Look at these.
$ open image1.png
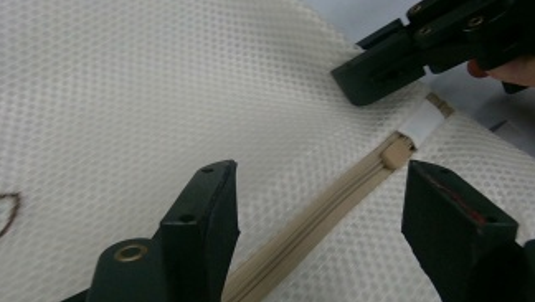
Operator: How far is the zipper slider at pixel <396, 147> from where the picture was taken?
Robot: Around 179 millimeters.
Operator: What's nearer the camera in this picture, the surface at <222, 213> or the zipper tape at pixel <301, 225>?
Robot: Going with the surface at <222, 213>.
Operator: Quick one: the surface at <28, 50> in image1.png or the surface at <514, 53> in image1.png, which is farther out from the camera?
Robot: That's the surface at <28, 50> in image1.png.
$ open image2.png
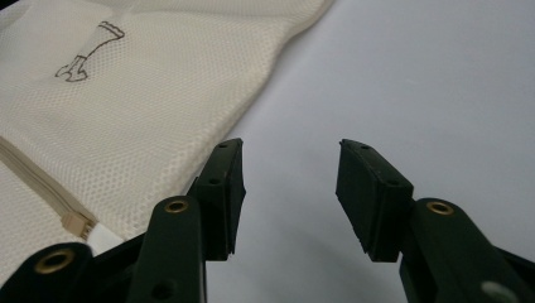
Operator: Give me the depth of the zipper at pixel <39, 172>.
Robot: It's about 189 millimeters away.
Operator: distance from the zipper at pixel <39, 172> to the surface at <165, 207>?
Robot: Straight line: 177 millimeters.
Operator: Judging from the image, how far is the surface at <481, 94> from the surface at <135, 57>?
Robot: Straight line: 265 millimeters.
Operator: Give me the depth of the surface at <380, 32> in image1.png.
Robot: 180 millimeters.
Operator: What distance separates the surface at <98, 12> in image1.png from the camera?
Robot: Maybe 192 millimeters.
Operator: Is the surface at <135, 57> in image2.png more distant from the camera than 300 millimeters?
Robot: No
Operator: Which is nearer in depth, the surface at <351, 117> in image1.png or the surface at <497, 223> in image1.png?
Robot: That would be the surface at <497, 223> in image1.png.
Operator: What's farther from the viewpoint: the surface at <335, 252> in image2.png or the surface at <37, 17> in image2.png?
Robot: It's the surface at <37, 17> in image2.png.
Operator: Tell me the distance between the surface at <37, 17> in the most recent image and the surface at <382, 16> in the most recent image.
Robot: Roughly 398 millimeters in a straight line.
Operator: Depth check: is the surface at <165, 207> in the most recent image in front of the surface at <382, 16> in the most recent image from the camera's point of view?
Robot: Yes
